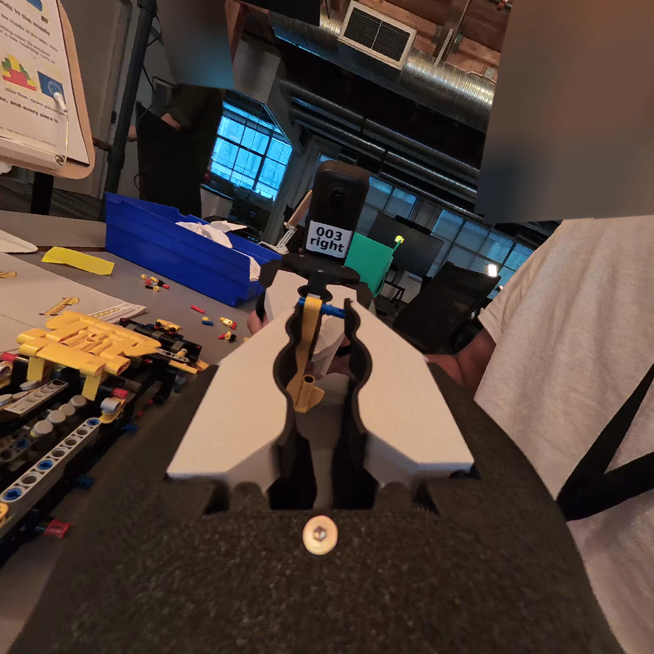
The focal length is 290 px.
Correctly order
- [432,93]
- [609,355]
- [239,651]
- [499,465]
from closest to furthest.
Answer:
[239,651] < [499,465] < [609,355] < [432,93]

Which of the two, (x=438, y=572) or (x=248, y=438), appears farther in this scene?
(x=248, y=438)

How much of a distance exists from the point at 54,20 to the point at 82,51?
4.823 meters

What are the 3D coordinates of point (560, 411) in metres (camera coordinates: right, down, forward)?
(0.193, 0.070, 0.238)

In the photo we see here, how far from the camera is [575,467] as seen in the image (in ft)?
0.686

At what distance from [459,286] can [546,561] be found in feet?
4.525

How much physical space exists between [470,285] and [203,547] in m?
1.368

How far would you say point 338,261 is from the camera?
288 mm

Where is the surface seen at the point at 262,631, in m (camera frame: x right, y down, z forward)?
(-0.009, 0.042, 0.039)

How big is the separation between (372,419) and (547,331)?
0.287 meters

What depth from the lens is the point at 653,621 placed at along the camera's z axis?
0.156 meters

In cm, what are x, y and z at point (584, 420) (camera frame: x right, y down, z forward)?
(19.8, 7.2, 22.2)

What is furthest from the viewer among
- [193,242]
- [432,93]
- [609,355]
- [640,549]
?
[432,93]

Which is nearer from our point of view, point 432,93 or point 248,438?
point 248,438

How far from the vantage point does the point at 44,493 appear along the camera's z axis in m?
0.138

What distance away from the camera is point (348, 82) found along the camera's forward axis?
466.6 cm

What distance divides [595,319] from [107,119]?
5.684 m

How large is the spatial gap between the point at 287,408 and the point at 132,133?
3.170 meters

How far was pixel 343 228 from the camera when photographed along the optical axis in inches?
10.36

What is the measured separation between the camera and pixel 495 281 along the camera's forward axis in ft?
3.688

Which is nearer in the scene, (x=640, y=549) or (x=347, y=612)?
(x=347, y=612)

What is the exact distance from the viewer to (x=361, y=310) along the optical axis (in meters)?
0.124

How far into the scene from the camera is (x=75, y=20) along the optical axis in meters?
3.269
